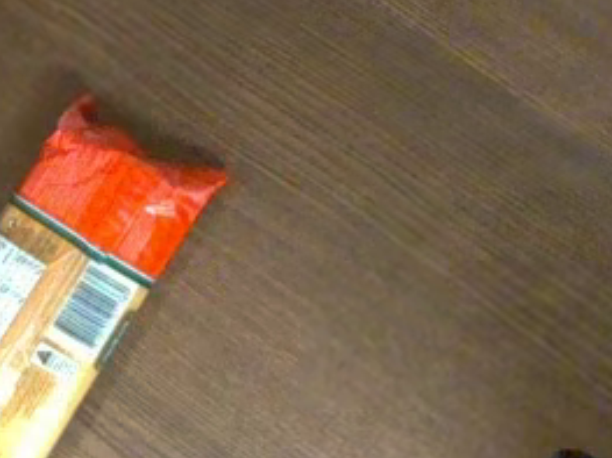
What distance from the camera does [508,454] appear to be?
40.0cm

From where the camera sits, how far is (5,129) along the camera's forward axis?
0.38 metres

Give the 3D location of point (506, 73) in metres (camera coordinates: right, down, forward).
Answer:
(0.100, -0.081, 0.420)

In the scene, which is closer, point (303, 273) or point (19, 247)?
point (19, 247)

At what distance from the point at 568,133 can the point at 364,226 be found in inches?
4.55

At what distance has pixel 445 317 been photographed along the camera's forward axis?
403 millimetres

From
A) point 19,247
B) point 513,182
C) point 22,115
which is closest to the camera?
point 19,247

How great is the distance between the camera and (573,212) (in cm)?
41.7

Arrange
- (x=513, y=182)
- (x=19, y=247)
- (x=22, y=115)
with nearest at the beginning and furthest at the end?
1. (x=19, y=247)
2. (x=22, y=115)
3. (x=513, y=182)

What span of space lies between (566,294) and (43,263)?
10.30 inches

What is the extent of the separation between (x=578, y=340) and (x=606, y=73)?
139mm

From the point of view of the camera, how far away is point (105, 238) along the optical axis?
352mm

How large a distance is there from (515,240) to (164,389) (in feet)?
0.64

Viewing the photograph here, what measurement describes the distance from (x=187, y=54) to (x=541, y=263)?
0.21 m

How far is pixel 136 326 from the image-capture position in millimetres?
381

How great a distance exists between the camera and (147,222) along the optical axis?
358mm

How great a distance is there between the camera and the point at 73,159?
353mm

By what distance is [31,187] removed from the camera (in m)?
0.35

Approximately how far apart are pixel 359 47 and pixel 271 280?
131 millimetres

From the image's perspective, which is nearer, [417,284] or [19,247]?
[19,247]

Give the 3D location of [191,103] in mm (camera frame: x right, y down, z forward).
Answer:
(-61, -67, 397)

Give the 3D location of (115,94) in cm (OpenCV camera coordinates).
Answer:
(-10.2, -7.2, 39.2)

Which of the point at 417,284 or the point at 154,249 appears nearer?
the point at 154,249
